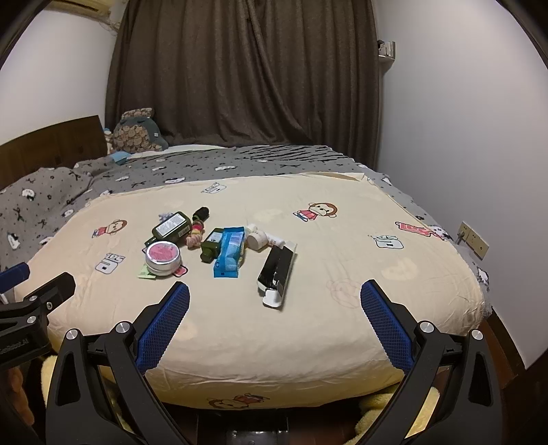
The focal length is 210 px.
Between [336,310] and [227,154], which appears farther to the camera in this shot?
[227,154]

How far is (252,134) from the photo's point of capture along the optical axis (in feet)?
5.140

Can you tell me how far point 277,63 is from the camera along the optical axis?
1.338 m

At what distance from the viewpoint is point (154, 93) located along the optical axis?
137.8 centimetres

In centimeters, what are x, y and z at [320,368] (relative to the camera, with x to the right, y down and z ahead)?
(6.0, 18.7, 22.4)

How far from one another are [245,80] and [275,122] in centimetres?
44.2

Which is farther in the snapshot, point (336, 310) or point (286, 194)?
point (286, 194)

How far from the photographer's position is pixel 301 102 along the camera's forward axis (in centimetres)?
152.1

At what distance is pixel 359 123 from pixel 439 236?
156.9 centimetres

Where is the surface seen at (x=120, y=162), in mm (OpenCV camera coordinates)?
(-1061, -436, 1134)

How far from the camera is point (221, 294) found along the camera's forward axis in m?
0.299

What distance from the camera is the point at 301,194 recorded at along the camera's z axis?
2.047 ft

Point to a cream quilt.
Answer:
[308, 291]

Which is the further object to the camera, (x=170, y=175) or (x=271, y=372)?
(x=170, y=175)

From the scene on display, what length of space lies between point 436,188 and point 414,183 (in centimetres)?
24.9

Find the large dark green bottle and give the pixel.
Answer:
(170, 228)

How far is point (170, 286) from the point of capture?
30.7 centimetres

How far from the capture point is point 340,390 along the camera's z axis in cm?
24.7

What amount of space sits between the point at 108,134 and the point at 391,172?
8.472 ft

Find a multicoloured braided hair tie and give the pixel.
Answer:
(195, 236)

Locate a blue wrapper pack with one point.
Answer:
[230, 255]
